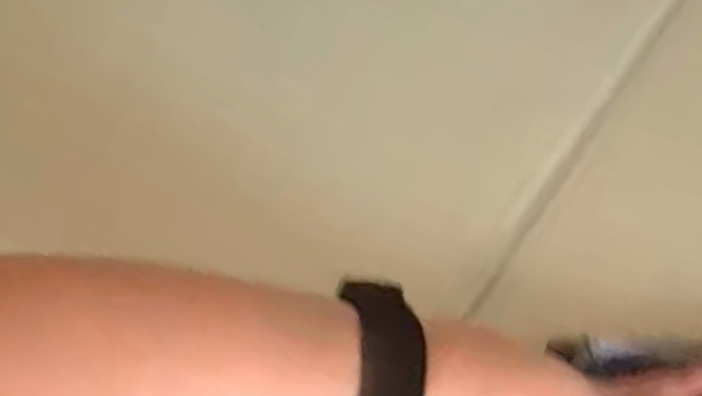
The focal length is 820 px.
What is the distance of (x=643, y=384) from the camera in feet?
1.135

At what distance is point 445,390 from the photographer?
25.9 cm

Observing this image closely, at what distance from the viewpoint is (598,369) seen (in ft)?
1.163

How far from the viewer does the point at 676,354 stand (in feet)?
1.188

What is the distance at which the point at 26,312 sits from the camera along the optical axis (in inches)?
8.99
